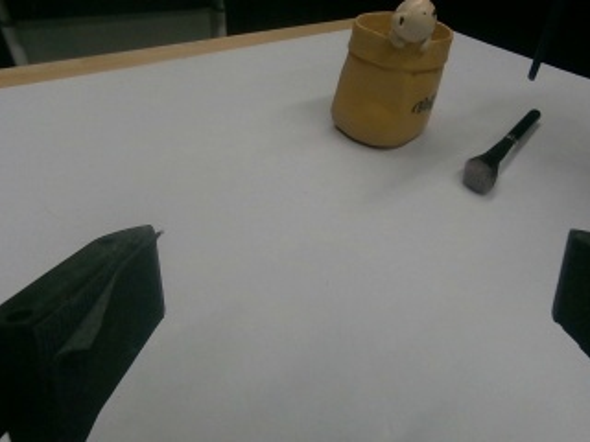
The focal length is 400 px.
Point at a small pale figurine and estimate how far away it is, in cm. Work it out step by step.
Position in the image: (413, 21)
Edges: (391, 21), (433, 27)
Apparent size = √((433 − 391)² + (27 − 21)²) = 42 px
True size ≈ 2.7 cm
Depth = focal length × true size / apparent size = 400 × 2.7 / 42 = 25.7 cm
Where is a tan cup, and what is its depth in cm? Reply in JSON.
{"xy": [391, 76], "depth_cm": 27.0}
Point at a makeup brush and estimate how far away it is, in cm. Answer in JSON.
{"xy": [482, 168], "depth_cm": 26.9}
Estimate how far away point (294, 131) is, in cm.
31.5
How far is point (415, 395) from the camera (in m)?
0.162
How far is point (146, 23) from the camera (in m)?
1.554
